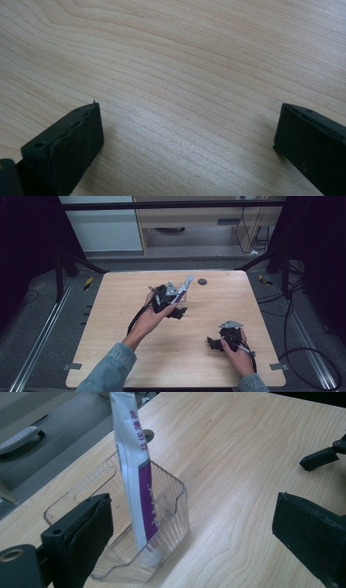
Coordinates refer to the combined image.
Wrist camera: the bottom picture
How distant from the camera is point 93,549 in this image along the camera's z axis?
73mm

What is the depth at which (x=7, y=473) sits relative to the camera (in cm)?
136.5

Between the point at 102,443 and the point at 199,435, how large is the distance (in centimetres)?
21.4

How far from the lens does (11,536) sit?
0.299 metres

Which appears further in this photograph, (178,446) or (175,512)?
(178,446)

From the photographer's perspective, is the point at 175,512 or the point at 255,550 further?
the point at 255,550

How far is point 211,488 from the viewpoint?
0.283 meters

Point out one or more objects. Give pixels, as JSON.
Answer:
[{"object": "clear ribbed plastic holder", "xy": [167, 511]}]

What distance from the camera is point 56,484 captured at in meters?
0.347

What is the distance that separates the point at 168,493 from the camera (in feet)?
0.699

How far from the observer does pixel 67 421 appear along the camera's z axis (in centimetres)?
162.0

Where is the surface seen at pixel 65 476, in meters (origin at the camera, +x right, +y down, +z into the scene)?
(-0.220, -0.028, 0.357)

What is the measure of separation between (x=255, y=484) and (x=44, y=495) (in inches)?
15.01

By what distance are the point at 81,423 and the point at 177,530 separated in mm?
1715

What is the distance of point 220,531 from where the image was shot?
0.244 metres

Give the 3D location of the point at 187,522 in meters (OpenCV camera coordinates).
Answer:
(0.019, 0.040, 0.223)

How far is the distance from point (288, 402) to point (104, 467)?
38.8 cm

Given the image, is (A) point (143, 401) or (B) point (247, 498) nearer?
(B) point (247, 498)
